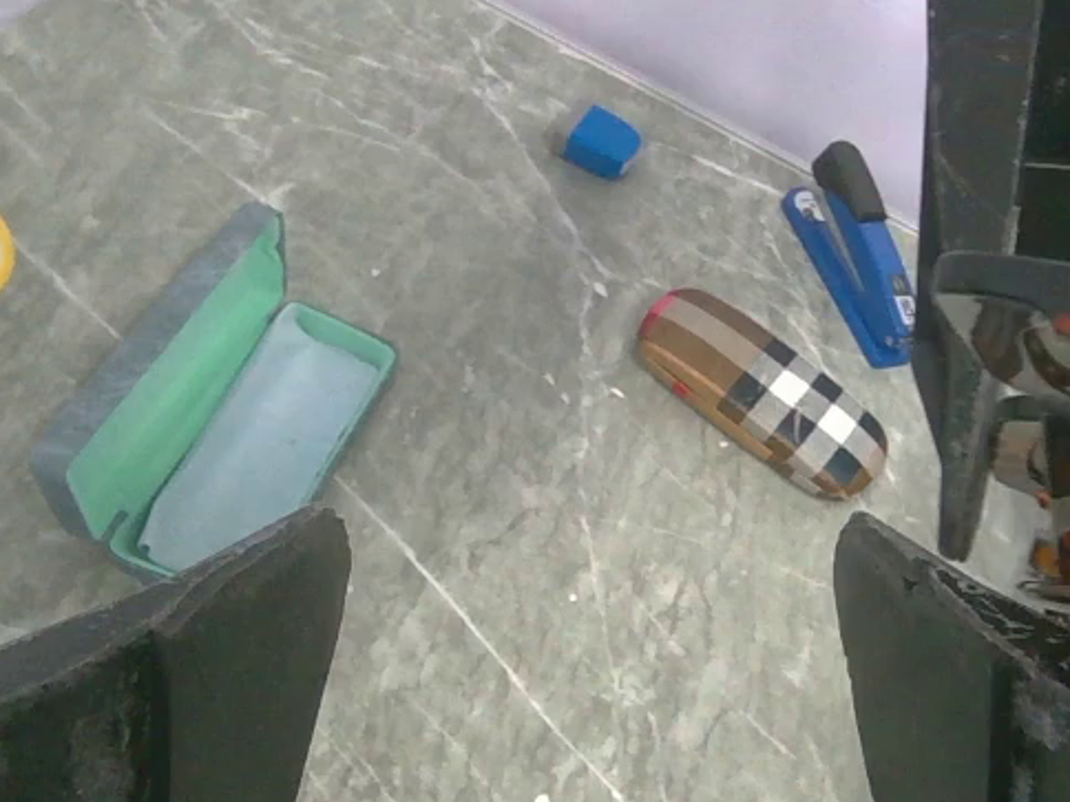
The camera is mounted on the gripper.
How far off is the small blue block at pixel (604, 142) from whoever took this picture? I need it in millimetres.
Looks like 630 millimetres.

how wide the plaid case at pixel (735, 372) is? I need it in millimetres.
Maybe 61 millimetres.

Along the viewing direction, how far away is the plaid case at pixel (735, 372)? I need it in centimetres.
About 53.6 centimetres from the camera.

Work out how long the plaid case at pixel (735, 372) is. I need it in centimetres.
I'd put the plaid case at pixel (735, 372) at 15.4 centimetres.

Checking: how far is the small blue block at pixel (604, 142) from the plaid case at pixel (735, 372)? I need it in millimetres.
Approximately 197 millimetres.

